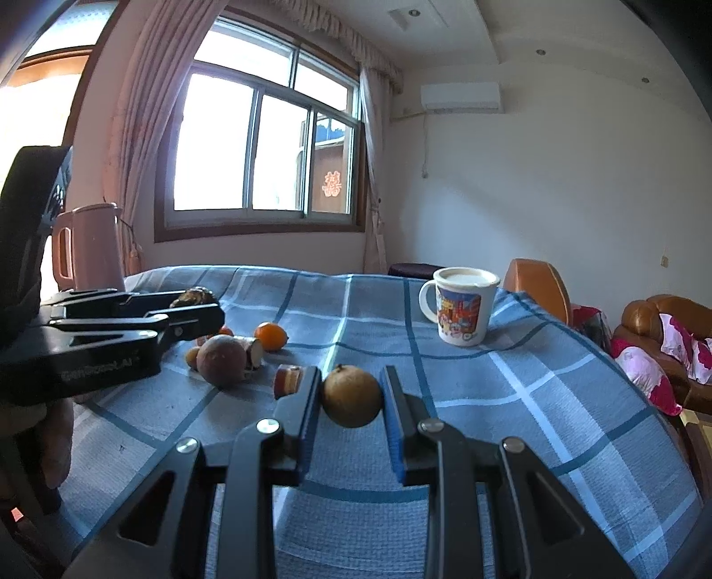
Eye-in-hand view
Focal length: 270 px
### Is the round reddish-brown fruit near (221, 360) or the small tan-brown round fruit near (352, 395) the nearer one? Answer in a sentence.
Pretty sure it's the small tan-brown round fruit.

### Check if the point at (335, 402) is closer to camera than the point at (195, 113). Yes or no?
Yes

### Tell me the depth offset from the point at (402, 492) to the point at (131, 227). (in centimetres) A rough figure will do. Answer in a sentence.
Depth difference is 74 cm.

